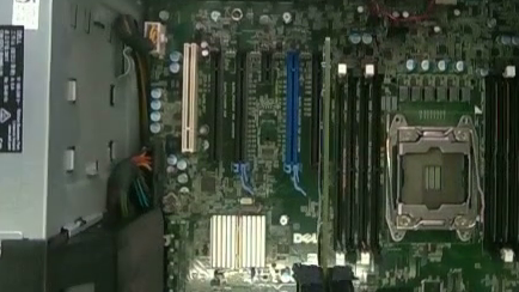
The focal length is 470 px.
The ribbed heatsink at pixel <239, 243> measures 4.4 centimeters across.
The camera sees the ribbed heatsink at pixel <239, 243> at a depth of 37.5 centimeters.
